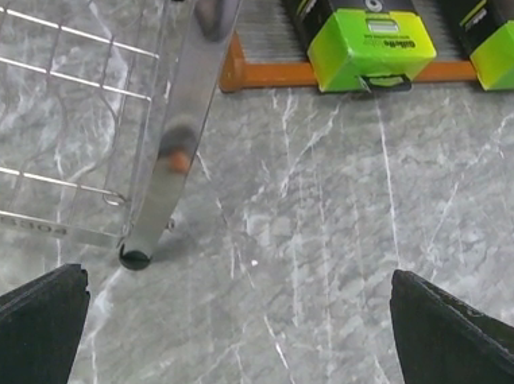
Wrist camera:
Which way must you shift to be aligned with the black-and-lime pack at x=360, y=28: left or right?
Answer:
right
Give me the depth of the black-and-lime pack at x=360, y=28. (Unit: cm) Number only.
Answer:
45.4
